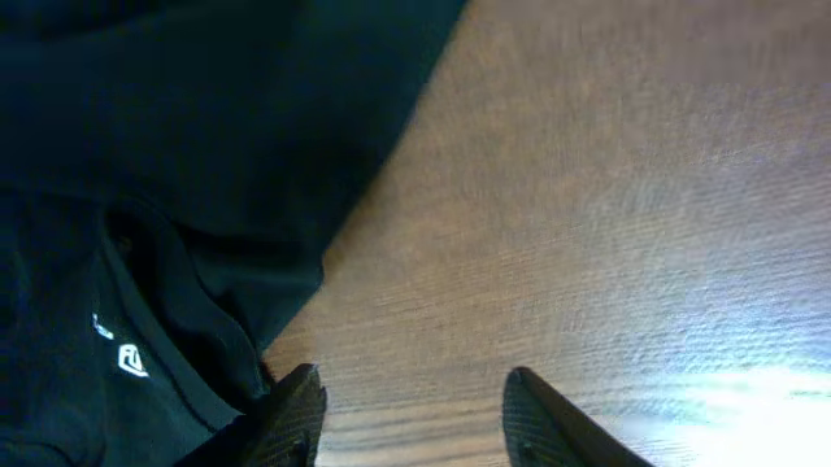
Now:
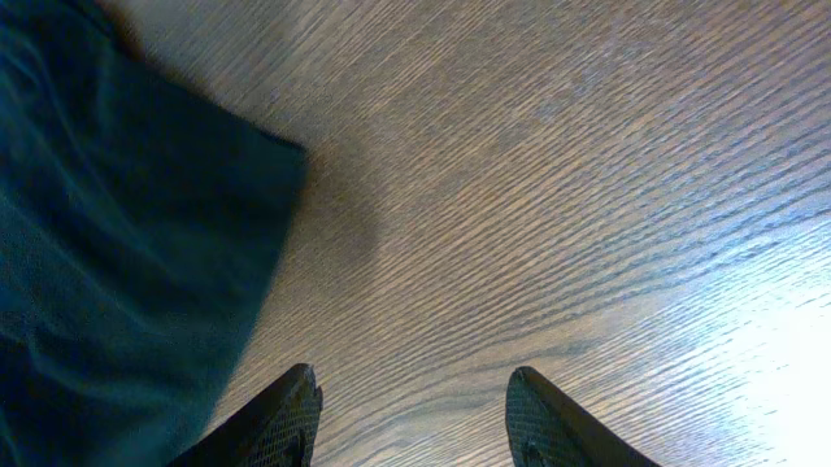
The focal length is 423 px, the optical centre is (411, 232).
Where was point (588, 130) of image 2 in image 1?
out of view
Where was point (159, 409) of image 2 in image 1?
[280, 308]
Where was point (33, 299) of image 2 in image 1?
[152, 123]
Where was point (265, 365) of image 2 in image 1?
[451, 299]
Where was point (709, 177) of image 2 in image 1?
out of view
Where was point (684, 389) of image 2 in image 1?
out of view
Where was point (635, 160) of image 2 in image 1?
out of view
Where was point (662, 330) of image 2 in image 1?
out of view
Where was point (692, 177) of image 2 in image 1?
out of view
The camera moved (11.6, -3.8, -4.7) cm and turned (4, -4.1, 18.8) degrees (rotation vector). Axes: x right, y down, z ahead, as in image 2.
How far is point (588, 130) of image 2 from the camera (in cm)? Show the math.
Same point in image 1: out of view, so can't triangulate
Estimated depth ≈ 16.4 cm
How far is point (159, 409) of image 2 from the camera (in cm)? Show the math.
Same point in image 1: (280, 308)
Lens distortion: small
Corrected for the turn = (280, 308) rotated by (-4, 4.1, -18.8) degrees = (346, 370)
Disparity in x = 346 − 159 = 187 px
Pixels from centre = 346 − 411 = -65 px
Depth = (focal length × move right − pixels from centre × move ahead) ÷ disparity = (423 × 11.6 − (-65) × (-4.7)) ÷ 187 = (4906.8 − 305.5) ÷ 187 = 4601.3 ÷ 187 = 24.6 cm
